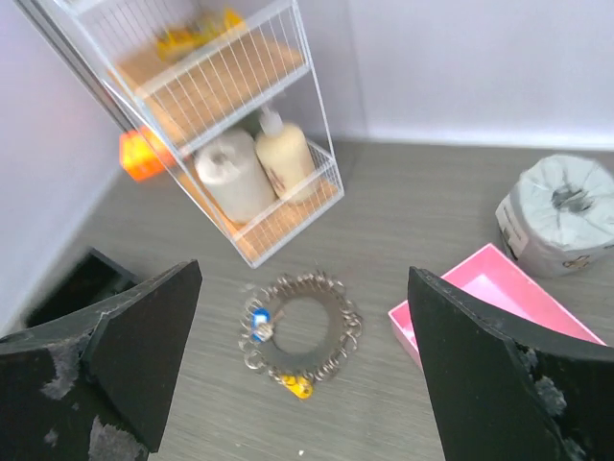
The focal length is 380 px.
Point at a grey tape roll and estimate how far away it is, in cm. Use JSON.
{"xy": [556, 216], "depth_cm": 39.4}
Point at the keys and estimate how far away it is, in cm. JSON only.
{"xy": [259, 318], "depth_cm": 53.7}
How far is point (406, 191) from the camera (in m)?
0.604
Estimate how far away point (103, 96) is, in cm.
83.0
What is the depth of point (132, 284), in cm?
56.4
